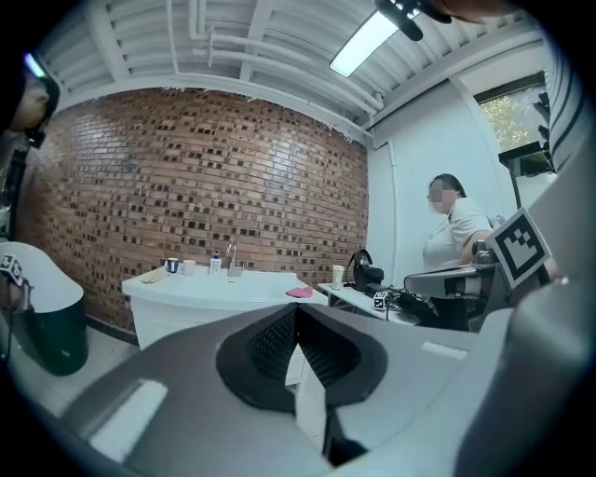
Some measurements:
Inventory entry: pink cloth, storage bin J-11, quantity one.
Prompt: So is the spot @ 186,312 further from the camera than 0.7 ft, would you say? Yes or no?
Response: yes

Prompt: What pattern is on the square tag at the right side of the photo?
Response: The tag has a blocky black and white pattern, like a printed marker code.

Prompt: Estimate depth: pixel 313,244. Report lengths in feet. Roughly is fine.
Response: The camera's distance to pixel 313,244 comes out to 4 ft.

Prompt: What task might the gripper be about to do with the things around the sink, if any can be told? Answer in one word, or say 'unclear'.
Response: Unclear

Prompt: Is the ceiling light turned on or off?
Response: The ceiling light is turned on.

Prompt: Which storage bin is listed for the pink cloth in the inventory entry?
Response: The pink cloth is listed under storage bin J-11.

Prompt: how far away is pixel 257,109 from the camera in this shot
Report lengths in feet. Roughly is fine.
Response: Pixel 257,109 lies at roughly 4 ft from the camera.

